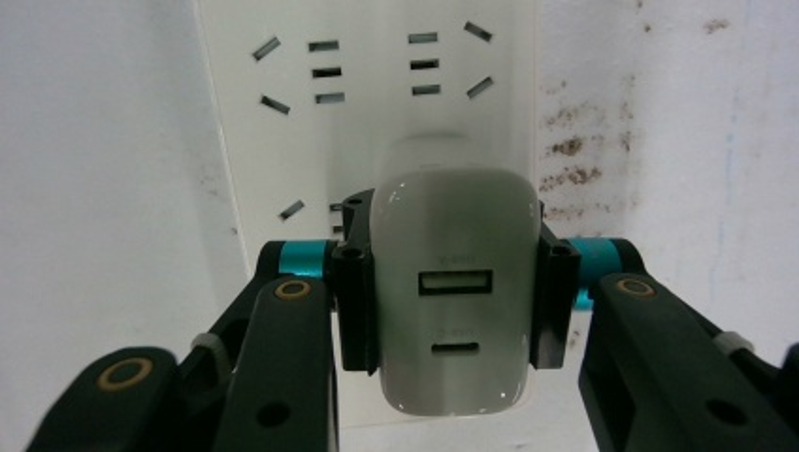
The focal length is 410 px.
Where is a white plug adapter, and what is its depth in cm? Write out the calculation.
Position in the image: (456, 213)
Edge pixels: (375, 275), (532, 275)
Span in the image = 532 - 375 = 157 px
Physical span ≈ 3.2 cm
Distance = focal length * physical span / span in the image = 410 * 3.2 / 157 = 8.4 cm
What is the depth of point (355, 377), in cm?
11.8
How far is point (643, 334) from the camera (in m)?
0.06
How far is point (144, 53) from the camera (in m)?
0.13
